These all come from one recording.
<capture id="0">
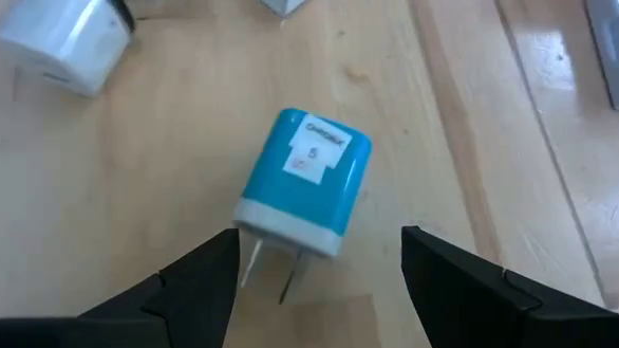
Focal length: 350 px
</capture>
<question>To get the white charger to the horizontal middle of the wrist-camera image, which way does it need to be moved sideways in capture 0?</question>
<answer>right</answer>
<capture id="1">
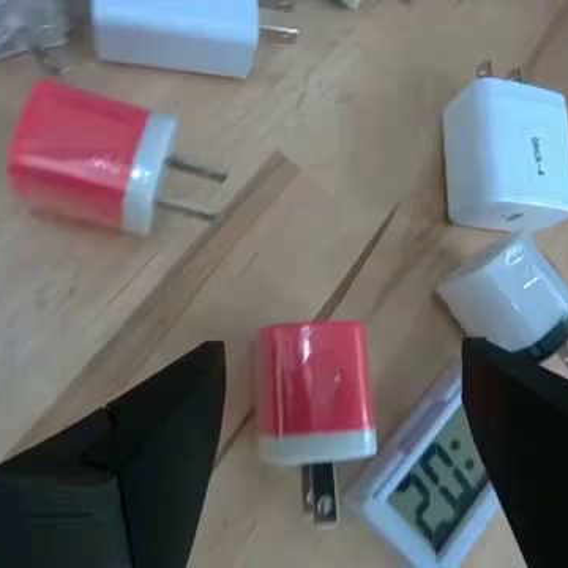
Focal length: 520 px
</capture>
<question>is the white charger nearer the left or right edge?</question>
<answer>right</answer>
